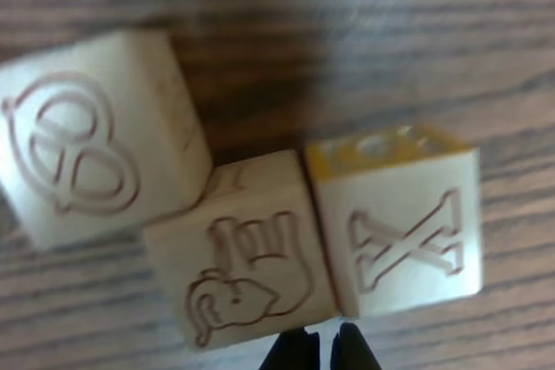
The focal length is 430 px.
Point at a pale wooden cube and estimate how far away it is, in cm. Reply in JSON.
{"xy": [77, 112], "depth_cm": 6.9}
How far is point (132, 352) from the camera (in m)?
0.120
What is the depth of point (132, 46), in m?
0.070
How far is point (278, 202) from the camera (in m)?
0.077
